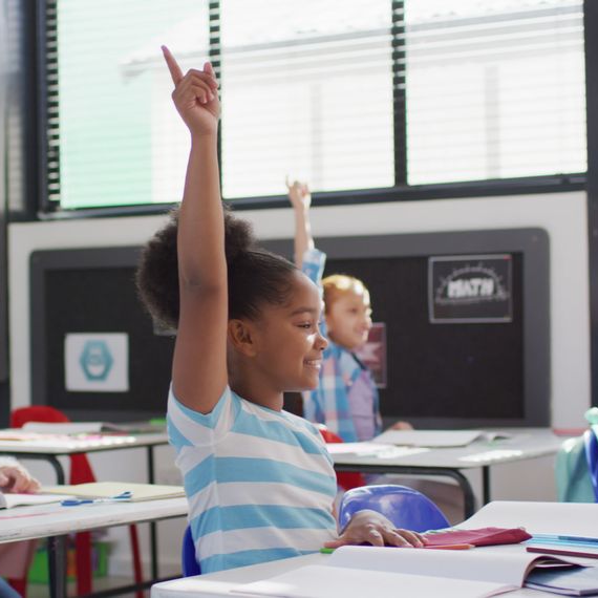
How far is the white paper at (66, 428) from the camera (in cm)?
435.9
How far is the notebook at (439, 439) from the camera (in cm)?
367.4
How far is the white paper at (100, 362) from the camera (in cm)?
518.0
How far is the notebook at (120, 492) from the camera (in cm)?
250.8
